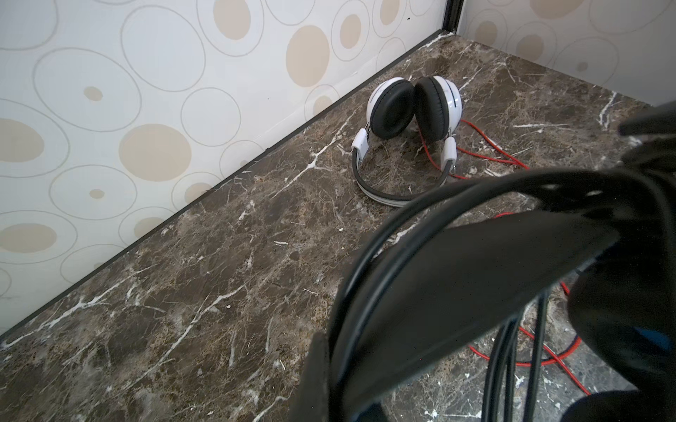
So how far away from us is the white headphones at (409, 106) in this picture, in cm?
43.3 cm
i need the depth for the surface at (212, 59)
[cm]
38.7 cm
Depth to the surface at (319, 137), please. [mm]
506 mm
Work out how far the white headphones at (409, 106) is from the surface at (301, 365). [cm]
42.9 cm
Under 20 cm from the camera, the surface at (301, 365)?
No
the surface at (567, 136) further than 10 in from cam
Yes
